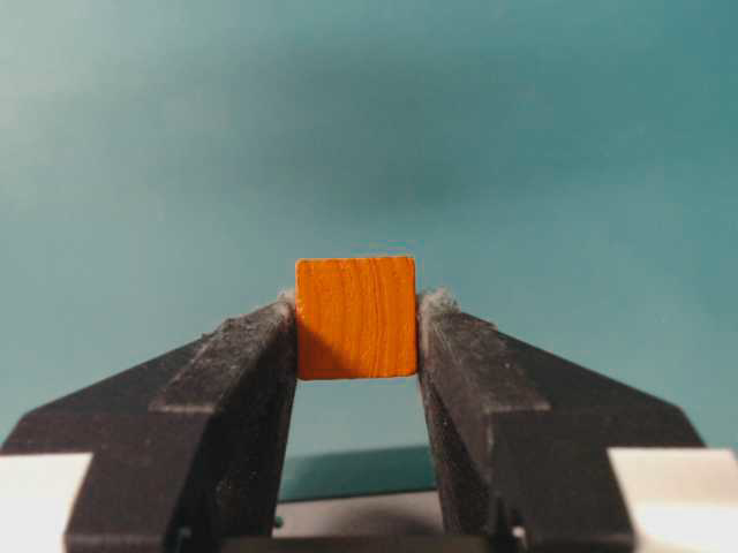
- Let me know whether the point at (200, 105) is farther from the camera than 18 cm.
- Yes.
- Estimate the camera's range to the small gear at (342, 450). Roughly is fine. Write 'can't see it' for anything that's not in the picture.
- can't see it
